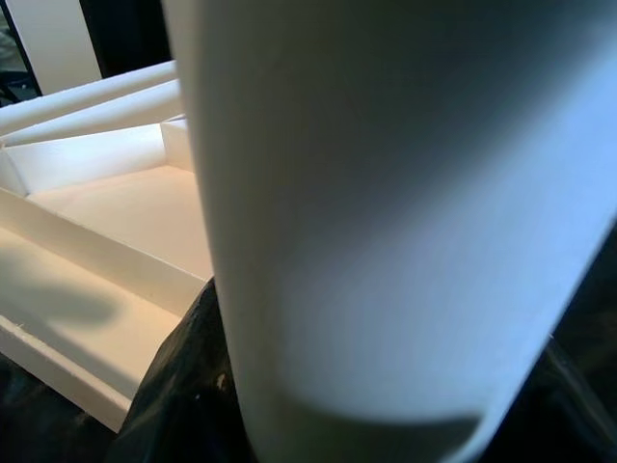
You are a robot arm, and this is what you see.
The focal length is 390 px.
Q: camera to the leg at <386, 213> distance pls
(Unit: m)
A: approximately 0.047 m
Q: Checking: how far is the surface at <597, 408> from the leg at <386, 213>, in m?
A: approximately 0.044 m
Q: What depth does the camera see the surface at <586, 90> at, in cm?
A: approximately 4.2 cm
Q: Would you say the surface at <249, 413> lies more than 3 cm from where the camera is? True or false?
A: true
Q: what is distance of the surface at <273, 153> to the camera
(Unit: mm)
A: approximately 47 mm
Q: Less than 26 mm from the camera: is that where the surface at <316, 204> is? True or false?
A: false
